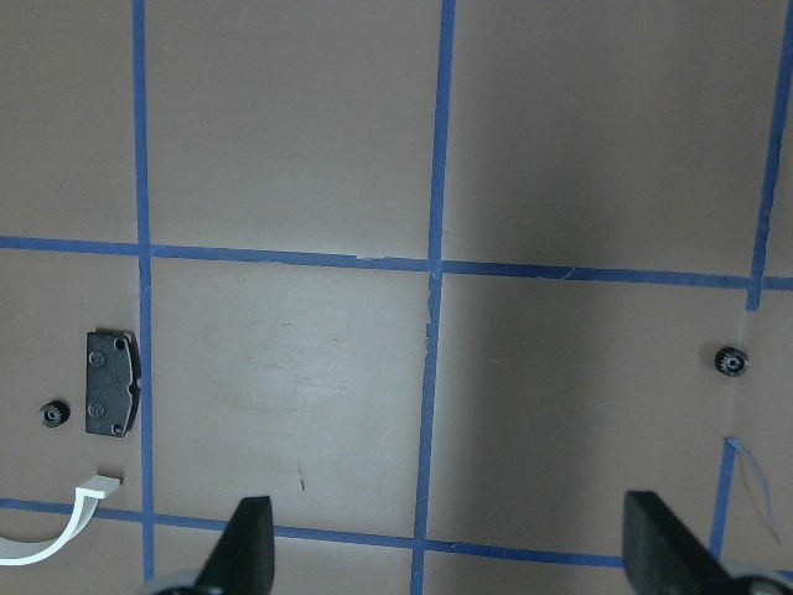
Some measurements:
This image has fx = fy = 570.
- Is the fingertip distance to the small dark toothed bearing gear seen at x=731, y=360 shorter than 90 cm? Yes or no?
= Yes.
